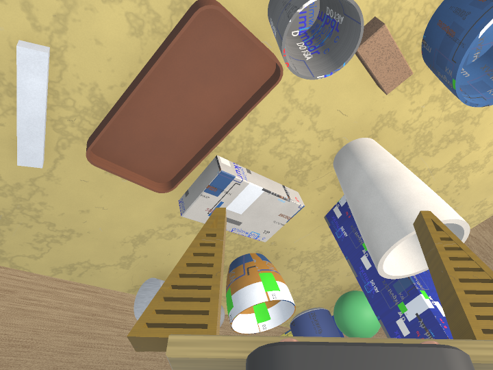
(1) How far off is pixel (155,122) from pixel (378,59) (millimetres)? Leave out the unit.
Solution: 161
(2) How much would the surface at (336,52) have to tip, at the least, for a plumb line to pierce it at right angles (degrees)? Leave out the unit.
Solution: 83
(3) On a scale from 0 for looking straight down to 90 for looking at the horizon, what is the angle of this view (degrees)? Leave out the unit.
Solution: 47
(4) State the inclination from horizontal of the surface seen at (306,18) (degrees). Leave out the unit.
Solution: 0
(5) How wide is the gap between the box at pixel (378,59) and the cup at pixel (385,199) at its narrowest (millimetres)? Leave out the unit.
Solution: 48
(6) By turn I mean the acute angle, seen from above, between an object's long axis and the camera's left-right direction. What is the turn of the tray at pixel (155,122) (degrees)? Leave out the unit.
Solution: 45
